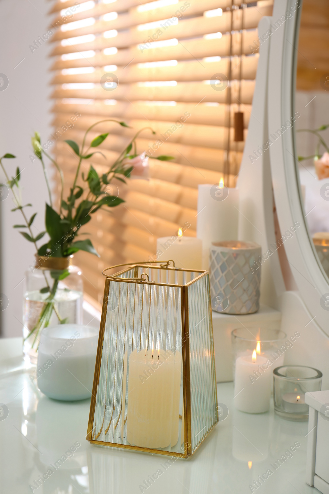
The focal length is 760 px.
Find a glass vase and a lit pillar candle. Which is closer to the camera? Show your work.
Glass vase: pixel (50, 299), depth ≈ 104.9 cm
Lit pillar candle: pixel (153, 399), depth ≈ 78.6 cm
Depths: 78.6 < 104.9
Closer to the camera: lit pillar candle
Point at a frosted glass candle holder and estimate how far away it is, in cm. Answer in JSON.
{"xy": [155, 361], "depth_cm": 78.5}
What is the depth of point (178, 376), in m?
0.793
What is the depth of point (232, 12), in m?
1.070
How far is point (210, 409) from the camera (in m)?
0.840
